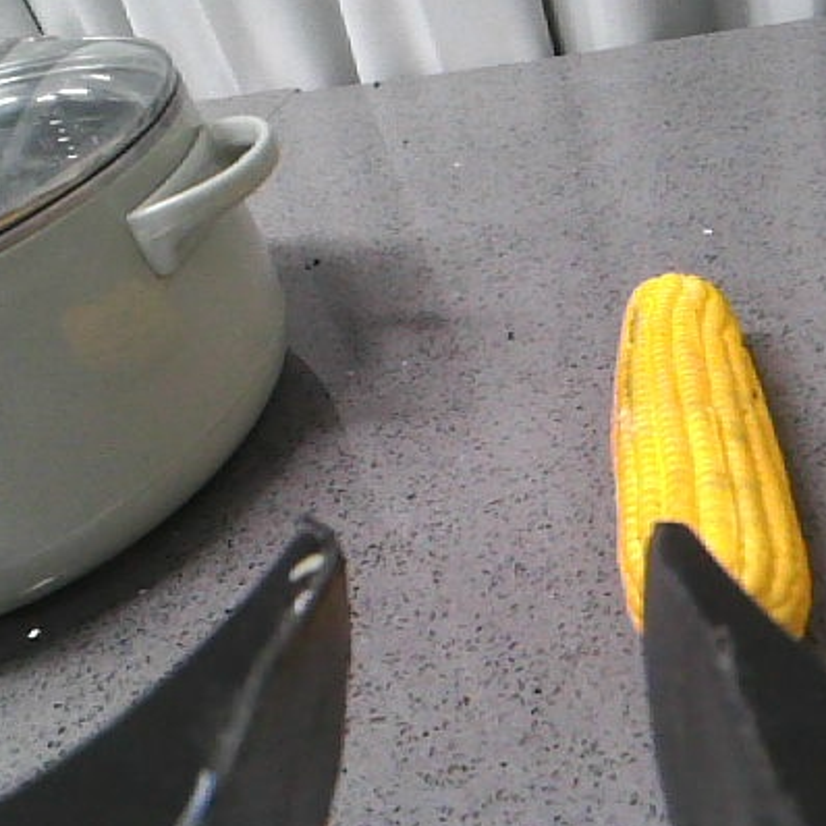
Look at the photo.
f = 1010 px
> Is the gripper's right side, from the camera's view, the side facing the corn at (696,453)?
yes
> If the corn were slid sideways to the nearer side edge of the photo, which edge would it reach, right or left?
right
